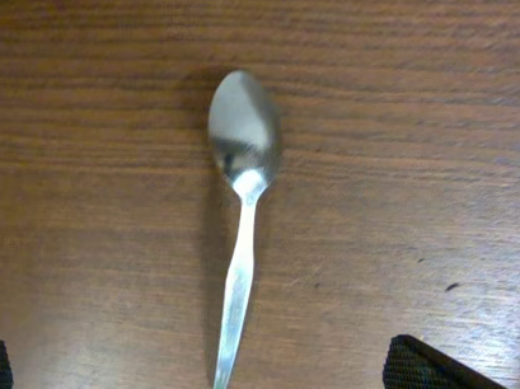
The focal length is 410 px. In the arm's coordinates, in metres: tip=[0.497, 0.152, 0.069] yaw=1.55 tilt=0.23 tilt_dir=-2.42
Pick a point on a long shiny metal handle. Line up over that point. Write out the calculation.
Long shiny metal handle: pixel (240, 270)
Spot straight below the gripper: (227, 246)
Gap right in the picture ≈ 0.006 m
Gap up in the picture ≈ -0.005 m
Picture right, in the arm's axes = (cos(yaw), sin(yaw)) = (cos(1.55), sin(1.55)) = (0.021, 1.000)
Picture up, in the arm's axes = (-sin(yaw), cos(yaw)) = (-1.000, 0.021)
Move = gap right × picture right + gap up × picture up = 0.006 × (0.021, 1.000) + (-0.005) × (-1.000, 0.021) = (0.005, 0.006) m
Target = tip + move = (0.497, 0.152) + (0.005, 0.006) = (0.502, 0.158) m
Length of the move = √(0.005² + 0.006²) = 0.008 m
Already lined up (within 0.02 m)? 0.008 < 0.02, so yes
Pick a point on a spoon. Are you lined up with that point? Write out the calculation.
Spoon: pixel (243, 116)
Spot straight below the gripper: (227, 246)
Gap right in the picture ≈ 0.005 m
Gap up in the picture ≈ 0.052 m
Picture right, in the arm's axes = (cos(yaw), sin(yaw)) = (cos(1.55), sin(1.55)) = (0.021, 1.000)
Picture up, in the arm's axes = (-sin(yaw), cos(yaw)) = (-1.000, 0.021)
Move = gap right × picture right + gap up × picture up = 0.005 × (0.021, 1.000) + 0.052 × (-1.000, 0.021) = (-0.052, 0.006) m
Target = tip + move = (0.497, 0.152) + (-0.052, 0.006) = (0.445, 0.158) m
Length of the move = √((-0.052)² + 0.006²) = 0.052 m
Lined up (within 0.02 m)? 0.052 ≥ 0.02, so no
